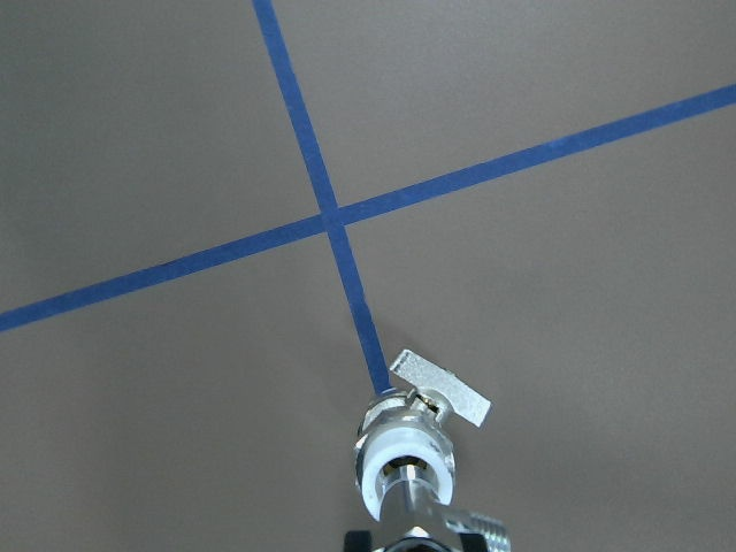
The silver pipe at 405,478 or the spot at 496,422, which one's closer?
silver pipe at 405,478
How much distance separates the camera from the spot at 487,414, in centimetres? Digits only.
28.6
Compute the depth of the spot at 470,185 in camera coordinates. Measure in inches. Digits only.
11.2
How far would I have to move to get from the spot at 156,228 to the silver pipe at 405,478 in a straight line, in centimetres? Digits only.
19.1
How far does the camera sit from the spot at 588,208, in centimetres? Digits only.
28.3
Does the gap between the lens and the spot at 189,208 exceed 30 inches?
no
